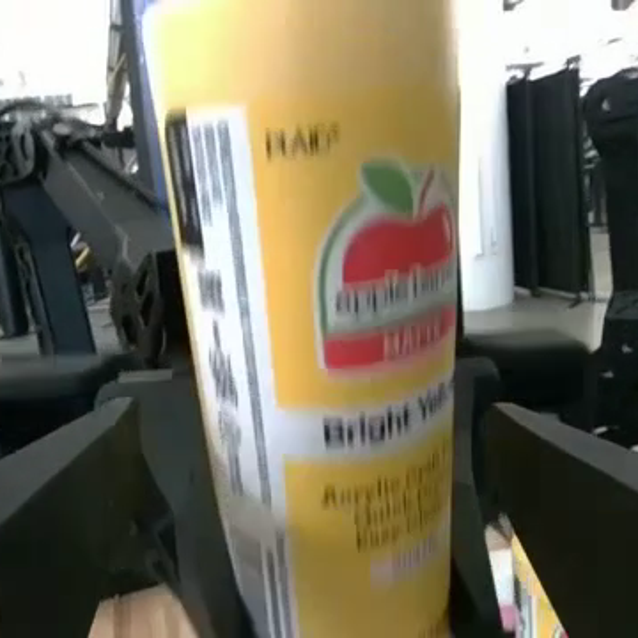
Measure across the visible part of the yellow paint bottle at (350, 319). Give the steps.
Physical size ≈ 4.4 cm
Edge pixels: (188, 319), (454, 319)
Size in the image = 454 - 188 = 266 px
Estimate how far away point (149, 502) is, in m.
0.159
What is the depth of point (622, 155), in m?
0.630
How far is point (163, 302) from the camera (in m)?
0.282
